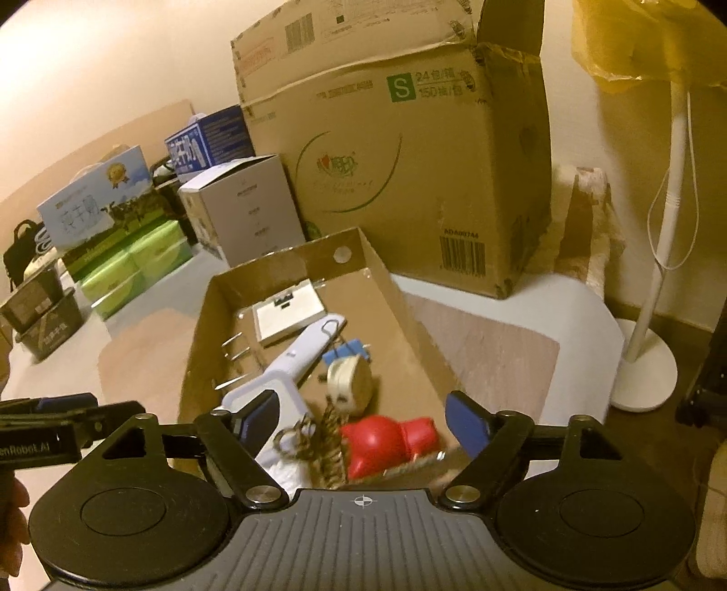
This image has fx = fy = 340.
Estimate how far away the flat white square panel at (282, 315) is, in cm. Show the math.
True size ~ 9.1 cm
Endpoints: (255, 329), (318, 297)
Apparent size = sqrt((318 - 255)**2 + (329 - 297)**2) = 71 px
Depth = focal length * true size / apparent size = 340 * 9.1 / 71 = 43.6 cm
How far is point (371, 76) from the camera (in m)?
0.286
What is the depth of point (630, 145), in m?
0.557
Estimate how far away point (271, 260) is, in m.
0.439
